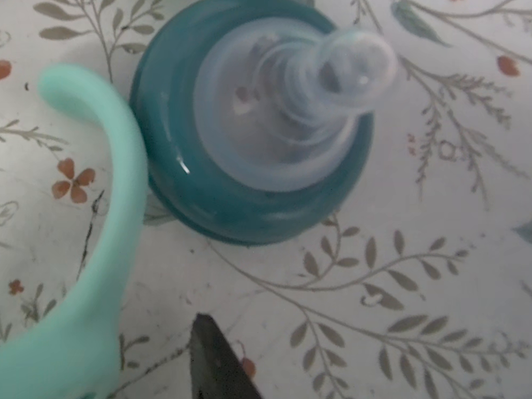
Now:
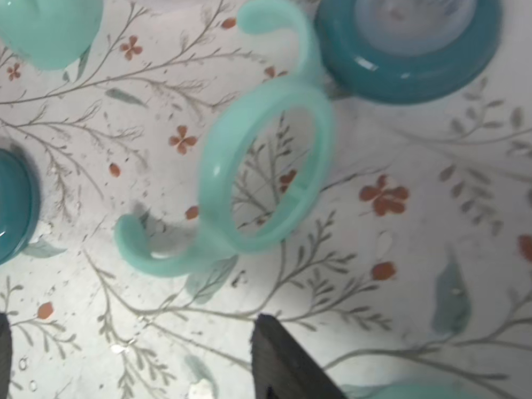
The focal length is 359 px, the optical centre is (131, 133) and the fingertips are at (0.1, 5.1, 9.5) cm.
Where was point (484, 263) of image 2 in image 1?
out of view
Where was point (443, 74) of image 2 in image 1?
[303, 214]
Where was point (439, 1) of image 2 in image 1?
[322, 129]
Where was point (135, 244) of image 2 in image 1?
out of view
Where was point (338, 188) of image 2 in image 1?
[165, 368]
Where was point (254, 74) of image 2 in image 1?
[40, 169]
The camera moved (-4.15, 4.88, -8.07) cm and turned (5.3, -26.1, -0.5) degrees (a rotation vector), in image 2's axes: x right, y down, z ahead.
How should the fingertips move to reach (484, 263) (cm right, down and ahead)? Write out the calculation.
In image 1: out of view, so can't triangulate
Depth ≈ 13.9 cm
Right of the camera ≈ 13.7 cm
Down from the camera ≈ 4.7 cm
Offset = (right, down, depth) - fingertips = (13.7, 4.7, 13.9) - (0.1, 5.1, 9.5) = (13.6, -0.4, 4.4) cm
Is that point where the fingertips would close? no
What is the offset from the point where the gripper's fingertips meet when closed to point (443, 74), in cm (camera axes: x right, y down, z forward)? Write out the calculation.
In image 1: (303, 214)
Lens distortion: small
Without the rotation = (303, 214) rotated by (-5.3, 26.1, 0.5) degrees = (598, 301)
Parallax in y = 301 - 74 = 227 px
Pixels from centre = 301 - 133 = 168 px
Depth = (focal length · move down - pixels from centre · move ahead) / parallax = (359 · 4.88 - 168 · (-8.07)) / 227 = (1751.92 - (-1355.76)) / 227 = 3107.68 / 227 = 13.7 cm
Right of the camera ≈ 11.9 cm
Down from the camera ≈ -2.1 cm
Offset = (right, down, depth) - fingertips = (11.9, -2.1, 13.7) - (0.1, 5.1, 9.5) = (11.8, -7.2, 4.2) cm
Is that point where the fingertips would close? no
